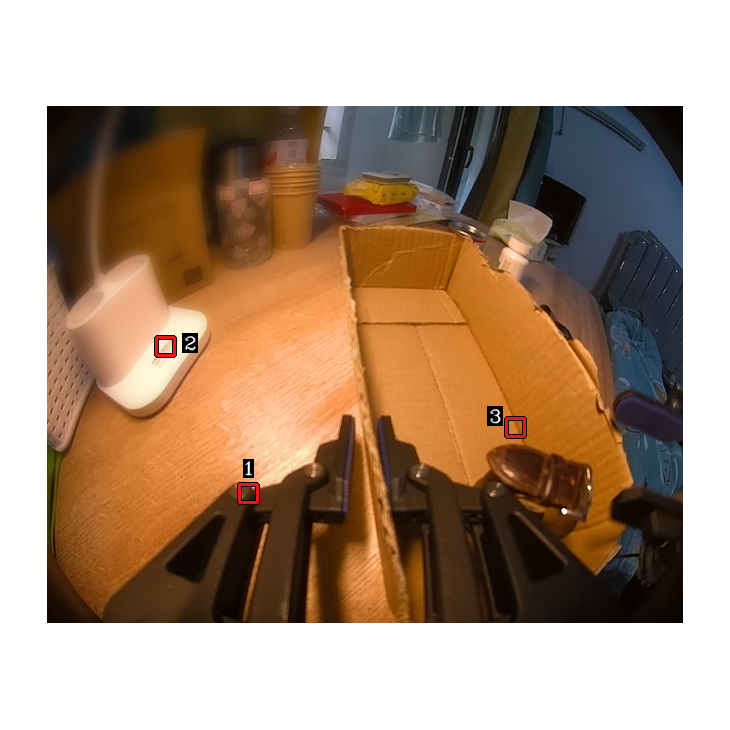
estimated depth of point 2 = 0.14m
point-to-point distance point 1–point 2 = 0.15m
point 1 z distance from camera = 0.06m
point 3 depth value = 0.15m
